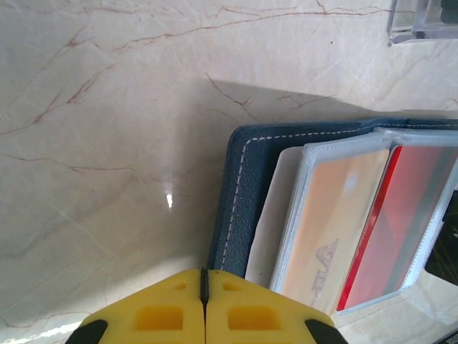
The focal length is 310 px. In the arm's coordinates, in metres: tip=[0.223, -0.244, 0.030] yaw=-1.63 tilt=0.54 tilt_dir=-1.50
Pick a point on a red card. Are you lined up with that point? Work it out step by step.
Red card: pixel (403, 217)
Where the gripper would land: (182, 259)
Gap right in the image ≈ 0.108 m
Gap up in the image ≈ -0.008 m (measured parallel to the ground, though from here the point appears above the landing spot)
Image right, in the arm's axes = (cos(yaw), sin(yaw)) = (cos(-1.63), sin(-1.63)) = (-0.059, -0.998)
Image up, in the arm's axes = (-sin(yaw), cos(yaw)) = (0.998, -0.059)
Move = gap right × image right + gap up × image up = 0.108 × (-0.059, -0.998) + (-0.008) × (0.998, -0.059) = (-0.014, -0.107) m
New position = tip + move = (0.223, -0.244) + (-0.014, -0.107) = (0.209, -0.351) m
Distance to move = √((-0.014)² + (-0.107)²) = 0.108 m
Lined up (within 0.02 m)? 0.108 ≥ 0.02, so no
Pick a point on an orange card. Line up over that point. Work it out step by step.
Orange card: pixel (333, 217)
Where the gripper would land: (182, 259)
Gap right in the image ≈ 0.050 m
Gap up in the image ≈ 0.011 m
Image right, in the arm's axes = (cos(yaw), sin(yaw)) = (cos(-1.63), sin(-1.63)) = (-0.059, -0.998)
Image up, in the arm's axes = (-sin(yaw), cos(yaw)) = (0.998, -0.059)
Move = gap right × image right + gap up × image up = 0.050 × (-0.059, -0.998) + 0.011 × (0.998, -0.059) = (0.008, -0.051) m
New position = tip + move = (0.223, -0.244) + (0.008, -0.051) = (0.231, -0.295) m
Distance to move = √(0.008² + (-0.051)²) = 0.052 m
Lined up to begin with (within 0.02 m)? 0.052 ≥ 0.02, so no
